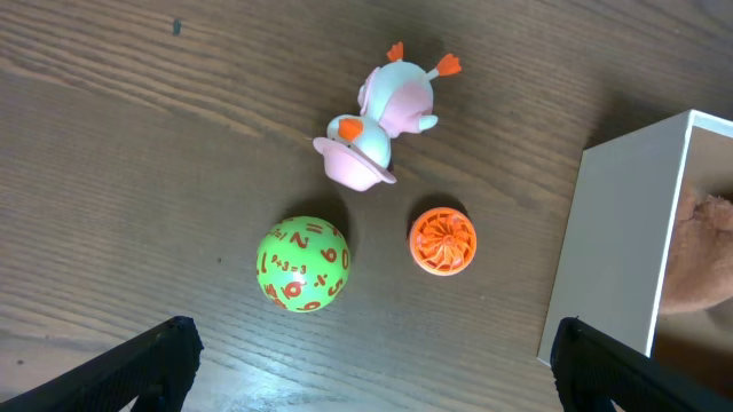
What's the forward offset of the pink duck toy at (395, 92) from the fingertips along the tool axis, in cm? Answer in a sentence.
The forward offset of the pink duck toy at (395, 92) from the gripper's fingertips along the tool axis is 20.5 centimeters.
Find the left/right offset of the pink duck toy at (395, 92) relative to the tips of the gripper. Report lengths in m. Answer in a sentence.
Centering the tool tip on the pink duck toy at (395, 92) calls for a sideways translation of 0.019 meters to the right.
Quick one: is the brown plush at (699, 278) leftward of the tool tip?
nope
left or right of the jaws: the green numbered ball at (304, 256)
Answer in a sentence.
To grasp the green numbered ball at (304, 256), the jaws have to slide left.
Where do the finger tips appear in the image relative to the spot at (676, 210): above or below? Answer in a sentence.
In the image, the finger tips are below the spot at (676, 210).
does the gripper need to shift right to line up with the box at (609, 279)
yep
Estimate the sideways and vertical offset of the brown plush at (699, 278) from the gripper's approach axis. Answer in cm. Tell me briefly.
Shift 23.2 centimeters to the right and 8.7 centimeters down.
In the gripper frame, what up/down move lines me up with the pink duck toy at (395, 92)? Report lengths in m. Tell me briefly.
Move the gripper 0.028 meters up.
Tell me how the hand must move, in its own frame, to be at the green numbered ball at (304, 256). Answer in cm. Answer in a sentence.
The gripper should go 4.0 centimeters to the left, 5.8 centimeters down and 12.3 centimeters forward.
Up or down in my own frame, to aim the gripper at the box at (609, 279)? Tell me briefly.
Move the gripper down.
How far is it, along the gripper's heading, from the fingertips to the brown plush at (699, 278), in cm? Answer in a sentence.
To be level with the brown plush at (699, 278), the gripper must still advance 14.0 centimeters.
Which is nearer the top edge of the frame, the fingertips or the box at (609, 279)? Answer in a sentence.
The box at (609, 279) is closer to the top edge than the fingertips.
